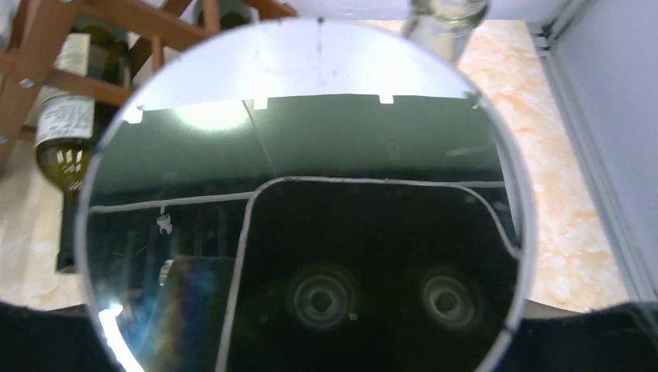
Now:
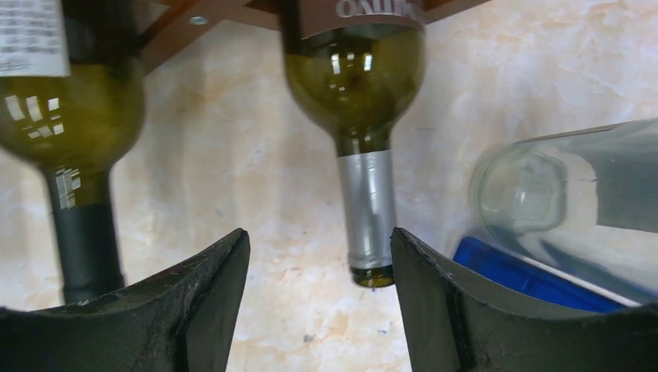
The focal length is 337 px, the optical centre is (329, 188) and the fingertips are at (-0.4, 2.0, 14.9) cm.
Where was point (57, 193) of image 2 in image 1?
[68, 203]
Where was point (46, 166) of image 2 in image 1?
[66, 187]
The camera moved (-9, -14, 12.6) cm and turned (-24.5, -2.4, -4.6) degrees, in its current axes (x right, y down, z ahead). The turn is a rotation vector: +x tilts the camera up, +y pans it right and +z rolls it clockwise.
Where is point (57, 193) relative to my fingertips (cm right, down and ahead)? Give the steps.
Match in image 1: (68, 203)
Lens distortion: small
Corrected for the turn = (68, 203) rotated by (24.5, 2.4, 4.6) degrees = (74, 32)
Shift in y = 32 - 193 = -161 px
Pixels from centre = 32 - 188 = -156 px
Depth = (focal length * move down - pixels from centre * move ahead) / shift = (337 * (-14) - (-156) * 12.6) / (-161) = (-4718 - (-1965.6)) / (-161) = -2752.4 / (-161) = 17.1 cm
Right of the camera: about -14.0 cm
Down from the camera: about 0.3 cm
Offset = (right, down, depth) - fingertips = (-14.0, 0.3, 17.1) - (-0.4, 2.0, 14.9) = (-13.6, -1.7, 2.2) cm
Would closing now pinch that exact spot? no
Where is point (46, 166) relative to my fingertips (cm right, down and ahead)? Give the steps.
Match in image 1: (66, 187)
Lens distortion: small
Corrected for the turn = (66, 187) rotated by (24.5, 2.4, 4.6) degrees = (67, 12)
Shift in y = 12 - 166 = -154 px
Pixels from centre = 12 - 188 = -176 px
Depth = (focal length * move down - pixels from centre * move ahead) / shift = (337 * (-14) - (-176) * 12.6) / (-154) = (-4718 - (-2217.6)) / (-154) = -2500.4 / (-154) = 16.2 cm
Right of the camera: about -13.8 cm
Down from the camera: about -1.1 cm
Offset = (right, down, depth) - fingertips = (-13.8, -1.1, 16.2) - (-0.4, 2.0, 14.9) = (-13.4, -3.1, 1.3) cm
Would closing now pinch that exact spot? no
